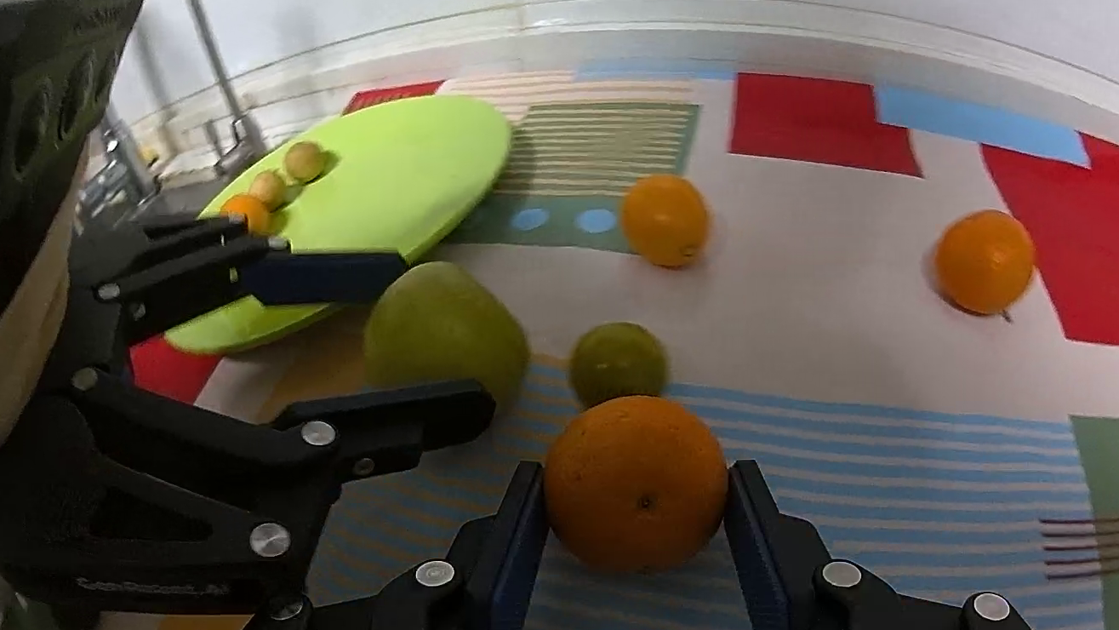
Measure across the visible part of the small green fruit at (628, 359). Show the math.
Actual size ≈ 2.7 cm
Endpoints: (568, 371), (665, 353)
Size in pixels = √((665 − 568)² + (371 − 353)²) = 99 px
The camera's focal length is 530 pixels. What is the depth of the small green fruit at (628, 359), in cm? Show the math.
Depth = focal length × actual size ÷ size in pixels = 530 × 2.7 ÷ 99 = 14.5 cm
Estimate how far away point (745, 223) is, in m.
0.216
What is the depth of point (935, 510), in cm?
12.6
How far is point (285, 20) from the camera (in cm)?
32.5
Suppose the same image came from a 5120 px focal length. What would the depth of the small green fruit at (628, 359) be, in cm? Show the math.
Depth = focal length × actual size ÷ size in pixels = 5120 × 2.7 ÷ 99 = 139.6 cm
